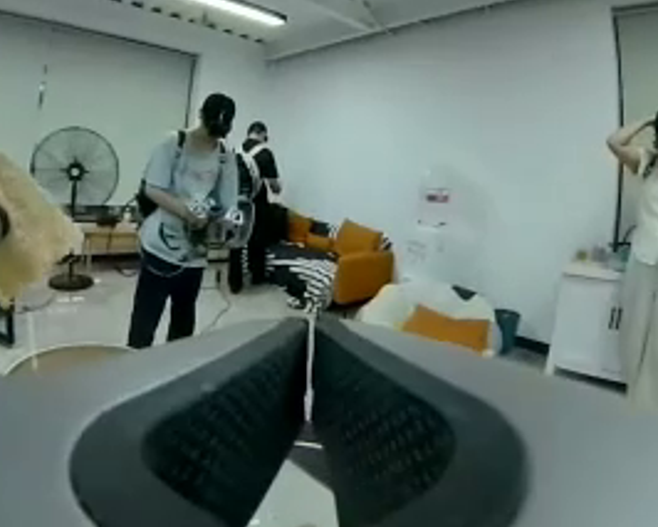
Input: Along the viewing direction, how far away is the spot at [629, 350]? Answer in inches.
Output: 70.9
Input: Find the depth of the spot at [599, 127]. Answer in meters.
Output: 2.197
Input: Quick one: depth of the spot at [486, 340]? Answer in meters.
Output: 2.471
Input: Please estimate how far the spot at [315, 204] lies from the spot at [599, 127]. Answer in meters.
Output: 2.978
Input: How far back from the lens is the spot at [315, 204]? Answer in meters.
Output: 4.291
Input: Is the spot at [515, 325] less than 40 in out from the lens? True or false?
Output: false
